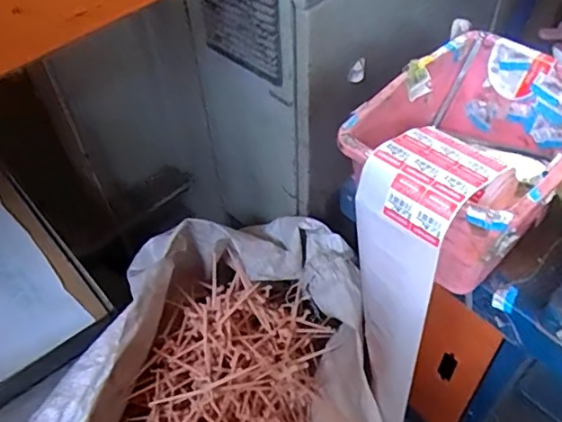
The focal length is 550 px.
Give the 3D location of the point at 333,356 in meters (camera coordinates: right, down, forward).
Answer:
(0.082, 0.229, 0.858)

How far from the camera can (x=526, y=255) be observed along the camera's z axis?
55.2cm

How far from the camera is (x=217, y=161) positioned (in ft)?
3.05

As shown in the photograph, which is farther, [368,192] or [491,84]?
[491,84]

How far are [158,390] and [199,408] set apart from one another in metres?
0.07

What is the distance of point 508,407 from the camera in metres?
0.95

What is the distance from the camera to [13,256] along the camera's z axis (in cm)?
79.1

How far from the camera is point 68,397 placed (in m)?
0.68

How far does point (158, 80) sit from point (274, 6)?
0.26 m

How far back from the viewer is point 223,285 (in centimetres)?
87.2

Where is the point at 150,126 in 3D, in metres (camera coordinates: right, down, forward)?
(-0.201, -0.130, 0.860)

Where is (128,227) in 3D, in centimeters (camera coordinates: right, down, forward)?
(-26.3, 2.8, 95.6)

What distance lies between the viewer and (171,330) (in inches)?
33.71

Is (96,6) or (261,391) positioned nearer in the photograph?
(96,6)

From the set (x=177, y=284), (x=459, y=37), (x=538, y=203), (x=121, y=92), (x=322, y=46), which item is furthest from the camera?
(x=177, y=284)

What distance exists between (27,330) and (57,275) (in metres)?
0.09

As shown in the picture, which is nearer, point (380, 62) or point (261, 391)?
point (380, 62)

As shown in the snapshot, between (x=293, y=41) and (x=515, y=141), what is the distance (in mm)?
265

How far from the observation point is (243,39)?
24.92 inches

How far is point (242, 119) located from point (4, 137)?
36.0 cm

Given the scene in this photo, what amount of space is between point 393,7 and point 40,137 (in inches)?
22.32

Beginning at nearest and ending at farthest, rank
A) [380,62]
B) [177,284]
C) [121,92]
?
[380,62] < [121,92] < [177,284]

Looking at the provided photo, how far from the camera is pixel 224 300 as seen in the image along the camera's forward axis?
33.96 inches
